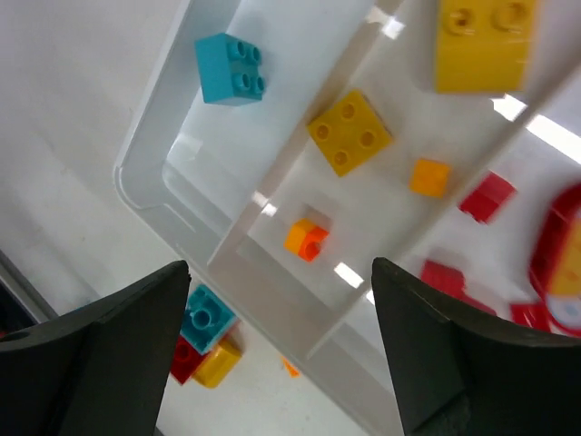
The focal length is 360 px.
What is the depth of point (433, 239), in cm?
19.0
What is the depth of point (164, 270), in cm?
12.9
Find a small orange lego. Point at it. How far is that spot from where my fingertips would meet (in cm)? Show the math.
Where the fingertips would meet: pixel (279, 267), depth ≈ 14.9 cm
Small orange lego: pixel (428, 181), depth ≈ 17.5 cm
Ahead = object depth - fingertip depth = 17.5 - 14.9 = 2.6 cm
Right of the fingertips ≈ 7.2 cm
Down from the fingertips ≈ -3.9 cm
Straight-line distance = √(ahead² + right² + down²) = √(2.6² + 7.2² + (-3.9)²) = 8.6 cm
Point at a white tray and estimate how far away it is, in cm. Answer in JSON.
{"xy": [219, 177], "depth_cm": 23.8}
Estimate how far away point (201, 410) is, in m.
0.32
